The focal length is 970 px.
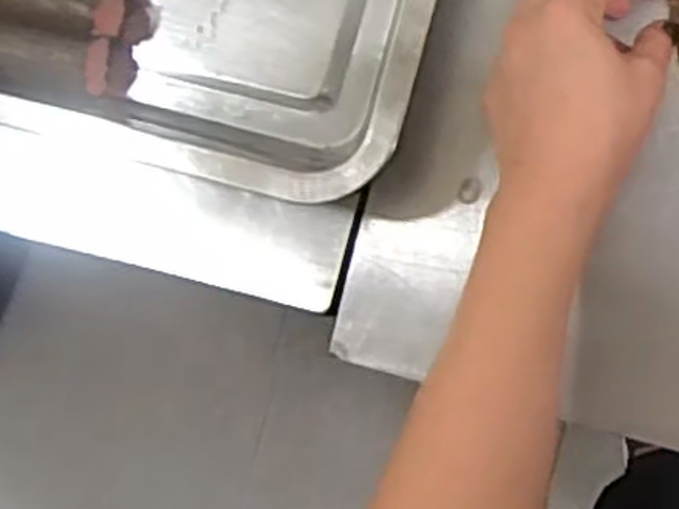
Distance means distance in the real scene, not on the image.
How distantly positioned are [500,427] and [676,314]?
0.13 metres

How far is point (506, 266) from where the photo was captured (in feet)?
1.19

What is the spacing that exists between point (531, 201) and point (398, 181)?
4.72 inches

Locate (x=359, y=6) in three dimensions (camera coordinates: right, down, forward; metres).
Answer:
(0.011, -0.123, 0.481)

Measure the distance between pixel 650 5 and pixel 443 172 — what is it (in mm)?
128

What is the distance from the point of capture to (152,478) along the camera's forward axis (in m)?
1.30

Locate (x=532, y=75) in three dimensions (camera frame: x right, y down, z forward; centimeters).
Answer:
(8.0, -7.4, 38.9)

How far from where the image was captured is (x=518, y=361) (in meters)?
0.35

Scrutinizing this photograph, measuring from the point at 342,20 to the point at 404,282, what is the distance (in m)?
0.14

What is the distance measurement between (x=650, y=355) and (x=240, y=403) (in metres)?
0.82

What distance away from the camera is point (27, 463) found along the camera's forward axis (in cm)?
140.9

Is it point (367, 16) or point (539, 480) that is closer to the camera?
point (539, 480)

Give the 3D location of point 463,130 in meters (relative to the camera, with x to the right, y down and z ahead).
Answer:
(0.061, -0.061, 0.469)

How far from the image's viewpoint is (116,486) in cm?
133.3

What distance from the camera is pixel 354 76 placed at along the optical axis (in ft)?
1.57

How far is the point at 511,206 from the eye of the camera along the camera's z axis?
38.0 cm

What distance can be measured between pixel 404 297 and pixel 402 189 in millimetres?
55

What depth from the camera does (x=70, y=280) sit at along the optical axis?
130.3cm

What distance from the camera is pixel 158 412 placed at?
128.0 centimetres

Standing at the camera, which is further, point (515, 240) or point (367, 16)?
point (367, 16)
